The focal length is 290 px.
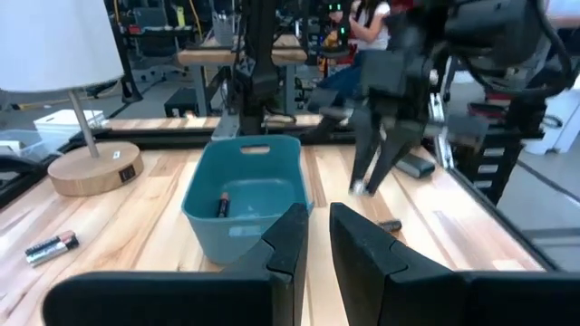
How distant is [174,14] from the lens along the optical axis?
15.178ft

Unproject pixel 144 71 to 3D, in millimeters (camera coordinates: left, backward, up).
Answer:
(2512, -4944, 1601)

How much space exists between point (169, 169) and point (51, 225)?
0.201 m

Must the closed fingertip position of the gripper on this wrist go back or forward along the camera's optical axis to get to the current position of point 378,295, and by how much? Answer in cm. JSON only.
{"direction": "back", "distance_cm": 4.7}

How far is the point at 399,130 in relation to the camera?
12.03 inches

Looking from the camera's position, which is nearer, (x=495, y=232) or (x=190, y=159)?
(x=495, y=232)

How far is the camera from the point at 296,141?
47.9 cm

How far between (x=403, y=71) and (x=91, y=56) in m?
0.428

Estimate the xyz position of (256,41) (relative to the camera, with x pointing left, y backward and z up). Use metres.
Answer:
(0.065, -0.531, 0.227)

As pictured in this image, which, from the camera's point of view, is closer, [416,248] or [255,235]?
[255,235]

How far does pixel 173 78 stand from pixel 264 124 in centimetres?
499.6

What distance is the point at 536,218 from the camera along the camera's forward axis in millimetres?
1886

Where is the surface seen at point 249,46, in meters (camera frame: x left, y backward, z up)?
(0.080, -0.541, 0.221)

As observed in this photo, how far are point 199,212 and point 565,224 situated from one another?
2359mm

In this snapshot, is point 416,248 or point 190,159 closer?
point 416,248

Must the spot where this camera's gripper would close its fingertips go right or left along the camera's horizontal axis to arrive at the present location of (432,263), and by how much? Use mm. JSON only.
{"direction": "right", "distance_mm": 20}

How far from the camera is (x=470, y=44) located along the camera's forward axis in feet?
0.912

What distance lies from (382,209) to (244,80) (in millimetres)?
356

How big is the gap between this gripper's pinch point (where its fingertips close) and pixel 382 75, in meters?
0.202

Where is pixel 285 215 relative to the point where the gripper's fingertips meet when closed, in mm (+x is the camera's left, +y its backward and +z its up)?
(12, 18, 4)

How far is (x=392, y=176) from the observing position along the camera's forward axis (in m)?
0.544

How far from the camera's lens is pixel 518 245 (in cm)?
38.2

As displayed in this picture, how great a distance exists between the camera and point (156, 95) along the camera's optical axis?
4.298m

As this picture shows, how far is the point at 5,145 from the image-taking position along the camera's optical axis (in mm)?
2344

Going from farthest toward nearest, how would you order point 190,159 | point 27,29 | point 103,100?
point 103,100 > point 190,159 > point 27,29

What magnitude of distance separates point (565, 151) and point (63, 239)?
12.183ft

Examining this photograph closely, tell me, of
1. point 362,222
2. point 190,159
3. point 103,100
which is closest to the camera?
point 362,222
